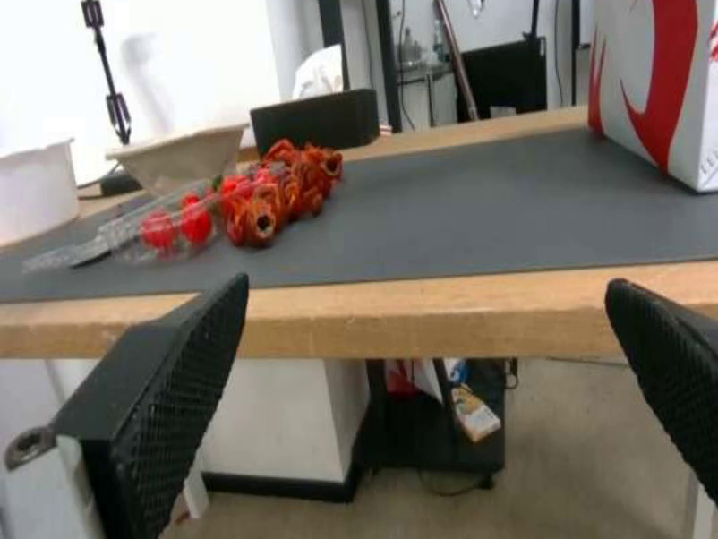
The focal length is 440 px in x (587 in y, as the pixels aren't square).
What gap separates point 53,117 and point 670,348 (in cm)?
139.5

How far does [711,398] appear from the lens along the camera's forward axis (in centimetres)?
7.9

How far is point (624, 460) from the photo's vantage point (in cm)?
112.4

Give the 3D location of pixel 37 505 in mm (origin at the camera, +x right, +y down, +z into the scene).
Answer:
(-47, 26, 67)

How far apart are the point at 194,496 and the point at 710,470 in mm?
1390

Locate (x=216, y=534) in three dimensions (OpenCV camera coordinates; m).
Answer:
(-0.390, 0.545, 1.225)

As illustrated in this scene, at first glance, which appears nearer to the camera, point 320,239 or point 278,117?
point 320,239

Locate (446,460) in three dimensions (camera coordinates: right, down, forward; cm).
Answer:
(24.1, 39.4, 118.6)

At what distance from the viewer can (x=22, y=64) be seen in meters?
1.138

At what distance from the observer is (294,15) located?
990 mm

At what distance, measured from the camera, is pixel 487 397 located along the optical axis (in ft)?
4.392

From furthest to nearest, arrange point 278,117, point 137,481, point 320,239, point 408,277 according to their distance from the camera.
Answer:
point 278,117, point 320,239, point 408,277, point 137,481

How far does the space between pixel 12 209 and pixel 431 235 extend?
23.24 inches

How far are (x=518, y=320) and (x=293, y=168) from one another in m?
0.348

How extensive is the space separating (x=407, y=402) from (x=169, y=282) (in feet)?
3.754

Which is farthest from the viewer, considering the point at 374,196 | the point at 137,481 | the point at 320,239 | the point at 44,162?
the point at 44,162

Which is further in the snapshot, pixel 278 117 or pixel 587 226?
pixel 278 117

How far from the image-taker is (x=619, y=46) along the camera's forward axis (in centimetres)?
37.8

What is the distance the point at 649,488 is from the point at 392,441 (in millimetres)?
675

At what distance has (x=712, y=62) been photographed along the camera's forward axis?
0.848ft

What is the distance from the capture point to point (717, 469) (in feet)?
0.259

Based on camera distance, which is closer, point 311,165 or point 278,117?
point 311,165

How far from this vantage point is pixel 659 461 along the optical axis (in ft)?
3.614
